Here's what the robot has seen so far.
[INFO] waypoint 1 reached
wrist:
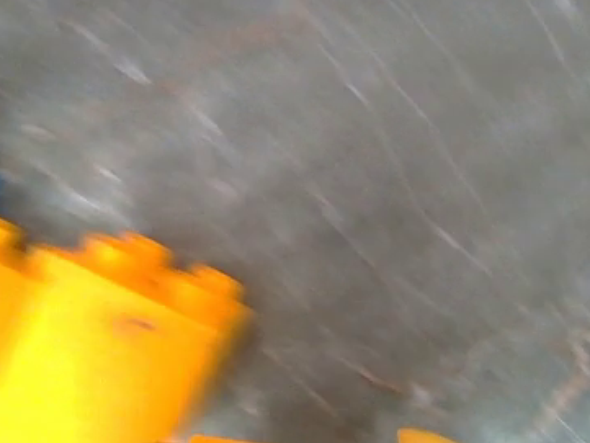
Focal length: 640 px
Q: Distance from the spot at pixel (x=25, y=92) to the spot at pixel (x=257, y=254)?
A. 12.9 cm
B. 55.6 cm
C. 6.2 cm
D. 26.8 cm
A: C.
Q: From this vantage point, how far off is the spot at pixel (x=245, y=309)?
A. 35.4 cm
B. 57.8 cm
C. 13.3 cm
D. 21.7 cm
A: C.
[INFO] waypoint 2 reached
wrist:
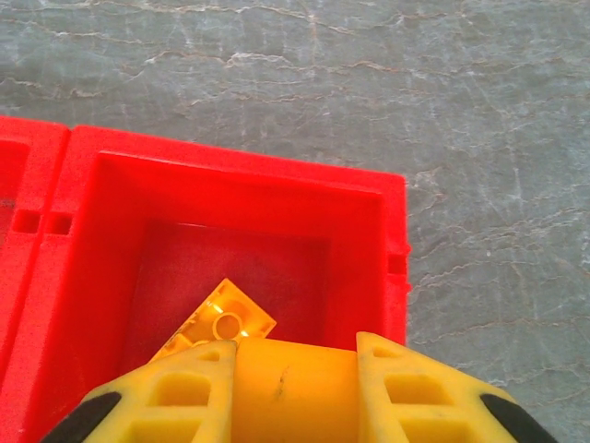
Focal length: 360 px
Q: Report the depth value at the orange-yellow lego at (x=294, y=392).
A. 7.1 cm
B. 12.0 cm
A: A.
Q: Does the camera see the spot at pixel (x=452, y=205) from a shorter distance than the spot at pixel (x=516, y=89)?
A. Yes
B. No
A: A.
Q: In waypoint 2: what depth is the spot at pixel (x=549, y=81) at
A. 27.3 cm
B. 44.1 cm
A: A.
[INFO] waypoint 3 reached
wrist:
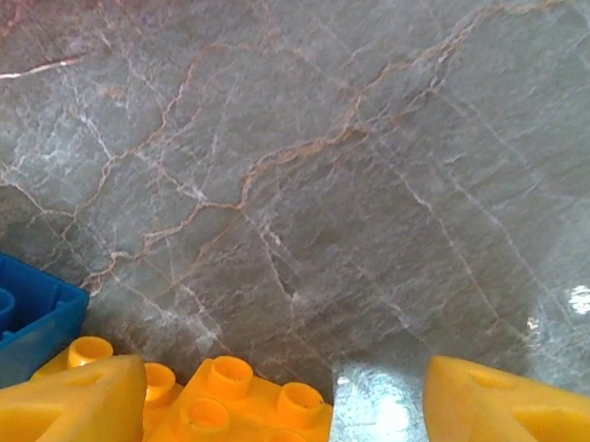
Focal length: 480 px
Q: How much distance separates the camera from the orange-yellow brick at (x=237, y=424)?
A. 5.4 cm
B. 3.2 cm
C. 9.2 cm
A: C.
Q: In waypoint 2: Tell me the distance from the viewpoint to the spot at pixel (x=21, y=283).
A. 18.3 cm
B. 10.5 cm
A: B.
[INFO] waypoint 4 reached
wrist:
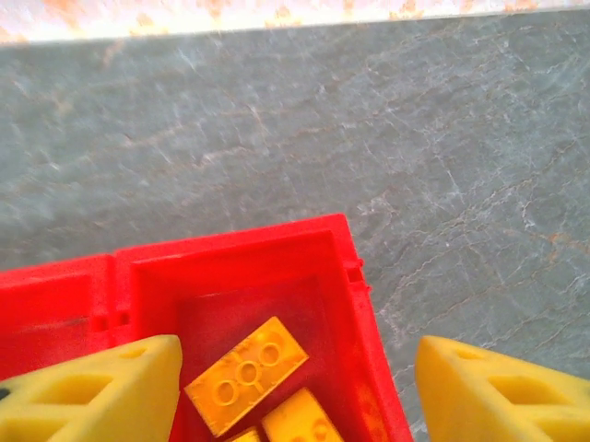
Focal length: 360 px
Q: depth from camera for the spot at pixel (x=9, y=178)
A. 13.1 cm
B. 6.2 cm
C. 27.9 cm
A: C.
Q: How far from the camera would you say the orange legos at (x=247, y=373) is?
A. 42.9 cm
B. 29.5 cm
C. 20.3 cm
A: C.
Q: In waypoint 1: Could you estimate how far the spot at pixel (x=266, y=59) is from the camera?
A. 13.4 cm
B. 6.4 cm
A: A.
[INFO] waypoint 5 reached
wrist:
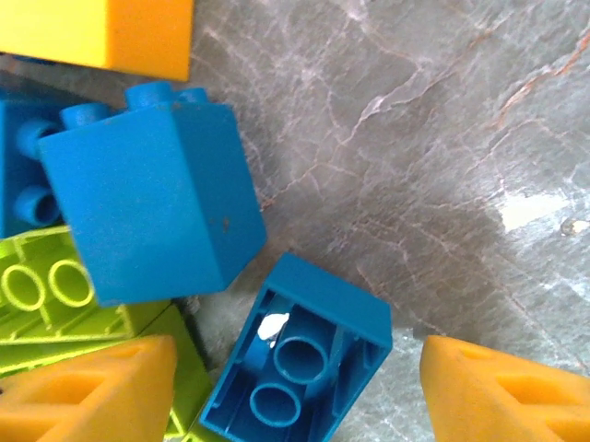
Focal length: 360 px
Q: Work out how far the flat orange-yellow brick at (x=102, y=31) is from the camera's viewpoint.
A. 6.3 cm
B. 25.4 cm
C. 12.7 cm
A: A.
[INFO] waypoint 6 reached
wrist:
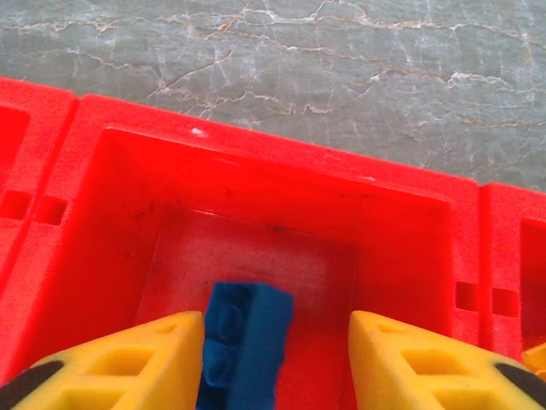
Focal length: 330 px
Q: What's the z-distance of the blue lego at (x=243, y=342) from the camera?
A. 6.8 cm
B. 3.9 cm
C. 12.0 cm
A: C.
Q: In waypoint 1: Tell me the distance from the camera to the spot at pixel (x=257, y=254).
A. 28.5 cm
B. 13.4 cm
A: B.
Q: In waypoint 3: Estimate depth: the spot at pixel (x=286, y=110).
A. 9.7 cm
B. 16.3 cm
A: A.
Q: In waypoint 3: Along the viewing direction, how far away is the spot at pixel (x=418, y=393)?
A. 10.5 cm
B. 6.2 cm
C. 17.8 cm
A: A.
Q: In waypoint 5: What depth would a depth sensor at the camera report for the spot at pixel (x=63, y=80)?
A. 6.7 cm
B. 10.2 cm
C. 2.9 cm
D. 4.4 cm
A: B.
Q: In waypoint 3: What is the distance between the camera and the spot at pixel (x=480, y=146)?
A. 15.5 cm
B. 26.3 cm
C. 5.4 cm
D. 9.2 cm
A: D.
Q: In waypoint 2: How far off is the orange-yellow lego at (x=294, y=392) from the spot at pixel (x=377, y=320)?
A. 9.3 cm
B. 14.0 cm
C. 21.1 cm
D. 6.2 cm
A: D.
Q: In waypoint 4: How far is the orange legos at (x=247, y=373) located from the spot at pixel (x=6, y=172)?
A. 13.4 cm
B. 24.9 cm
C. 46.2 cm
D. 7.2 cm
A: B.
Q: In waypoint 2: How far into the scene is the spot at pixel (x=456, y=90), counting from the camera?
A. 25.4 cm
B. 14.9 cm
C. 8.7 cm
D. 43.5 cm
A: A.
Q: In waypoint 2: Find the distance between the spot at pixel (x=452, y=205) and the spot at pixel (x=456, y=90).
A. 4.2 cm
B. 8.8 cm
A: B.
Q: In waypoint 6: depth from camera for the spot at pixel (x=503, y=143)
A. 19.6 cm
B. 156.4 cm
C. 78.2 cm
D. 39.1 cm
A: A.
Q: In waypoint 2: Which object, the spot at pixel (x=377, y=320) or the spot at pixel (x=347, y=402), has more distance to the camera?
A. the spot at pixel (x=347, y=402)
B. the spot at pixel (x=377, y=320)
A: B.
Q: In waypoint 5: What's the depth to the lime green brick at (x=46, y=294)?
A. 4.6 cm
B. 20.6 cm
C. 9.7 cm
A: C.
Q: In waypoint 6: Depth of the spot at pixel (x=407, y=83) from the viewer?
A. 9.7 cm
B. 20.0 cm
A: B.
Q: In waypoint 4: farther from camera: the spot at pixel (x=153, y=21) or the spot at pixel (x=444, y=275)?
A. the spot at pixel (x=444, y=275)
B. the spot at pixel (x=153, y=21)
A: B.
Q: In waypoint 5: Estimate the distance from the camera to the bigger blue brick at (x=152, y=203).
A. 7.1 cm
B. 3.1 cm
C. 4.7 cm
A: A.
